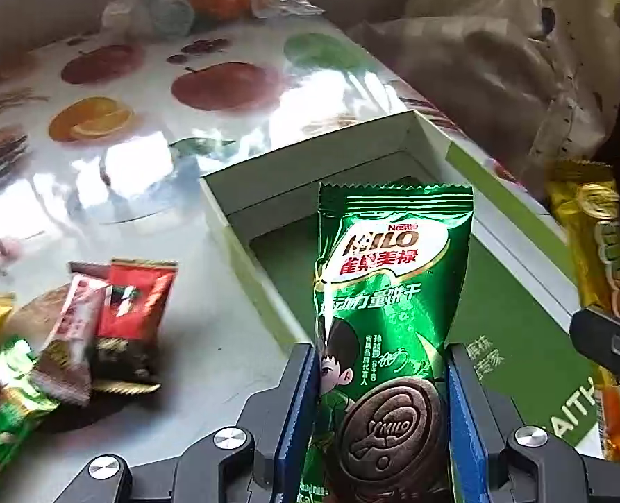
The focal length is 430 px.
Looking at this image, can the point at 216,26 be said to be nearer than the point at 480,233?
No

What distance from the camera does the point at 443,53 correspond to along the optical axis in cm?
53.5

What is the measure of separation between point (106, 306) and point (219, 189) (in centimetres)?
8.6

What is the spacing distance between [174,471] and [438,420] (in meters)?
0.066

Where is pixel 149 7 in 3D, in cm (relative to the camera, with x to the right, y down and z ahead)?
(-18.2, -25.7, 38.4)

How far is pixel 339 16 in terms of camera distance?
1.989 feet

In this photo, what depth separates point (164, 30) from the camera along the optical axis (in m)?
0.402

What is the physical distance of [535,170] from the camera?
52.8 centimetres

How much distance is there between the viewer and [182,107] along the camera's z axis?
1.056 feet

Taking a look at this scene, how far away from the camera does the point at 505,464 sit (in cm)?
6.9

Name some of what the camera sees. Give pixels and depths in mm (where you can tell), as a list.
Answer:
- green Milo packet (389, 311): 119 mm
- white box (231, 225)

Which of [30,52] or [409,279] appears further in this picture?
[30,52]

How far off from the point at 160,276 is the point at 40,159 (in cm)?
17.9

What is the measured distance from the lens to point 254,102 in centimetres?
32.8

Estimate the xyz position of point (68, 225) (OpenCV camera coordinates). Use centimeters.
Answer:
(-15.6, -1.6, 24.2)

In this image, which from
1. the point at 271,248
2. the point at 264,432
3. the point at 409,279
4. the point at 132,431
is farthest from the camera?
the point at 271,248

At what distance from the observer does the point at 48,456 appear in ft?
0.514

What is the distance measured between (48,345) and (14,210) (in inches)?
5.25
